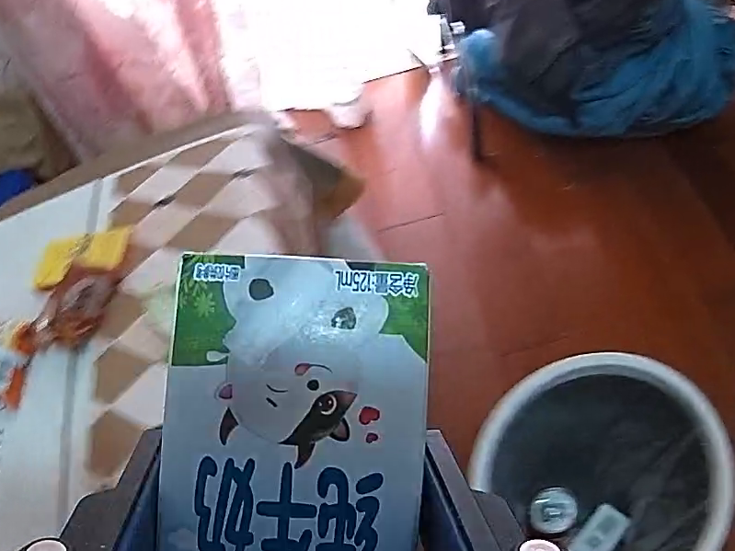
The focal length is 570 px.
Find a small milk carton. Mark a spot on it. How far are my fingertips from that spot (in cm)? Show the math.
Where the fingertips would meet: at (294, 455), depth ≈ 12.9 cm
Small milk carton: at (297, 373), depth ≈ 10.1 cm
Ahead = object depth − fingertip depth = 10.1 − 12.9 = -2.8 cm
Right of the fingertips ≈ 0.0 cm
Down from the fingertips ≈ -2.3 cm
Straight-line distance = √(ahead² + right² + down²) = √((-2.8)² + 0.0² + (-2.3)²) = 3.6 cm
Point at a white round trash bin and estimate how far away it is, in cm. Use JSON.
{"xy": [604, 452], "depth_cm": 56.8}
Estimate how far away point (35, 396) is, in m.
0.448
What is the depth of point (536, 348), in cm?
80.2
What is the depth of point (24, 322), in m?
0.479
